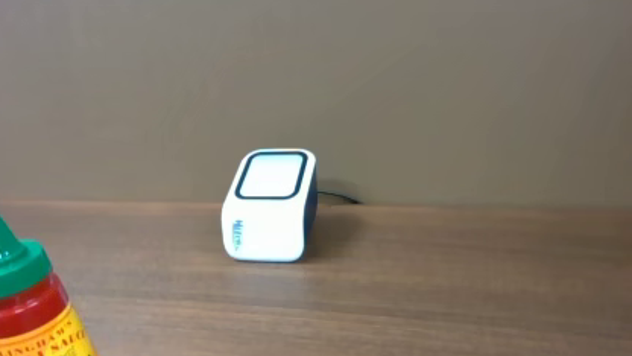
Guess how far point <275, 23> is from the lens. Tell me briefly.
Estimated at 59.2 cm.

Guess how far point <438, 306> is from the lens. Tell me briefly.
Estimated at 42.7 cm.

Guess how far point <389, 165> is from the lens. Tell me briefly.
Estimated at 62.5 cm.

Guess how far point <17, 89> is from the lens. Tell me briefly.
Estimated at 70.3 cm.

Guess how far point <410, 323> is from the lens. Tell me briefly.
Estimated at 40.7 cm.

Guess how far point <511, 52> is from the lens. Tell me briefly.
Estimated at 54.6 cm.

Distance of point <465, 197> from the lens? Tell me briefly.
61.8 cm from the camera.

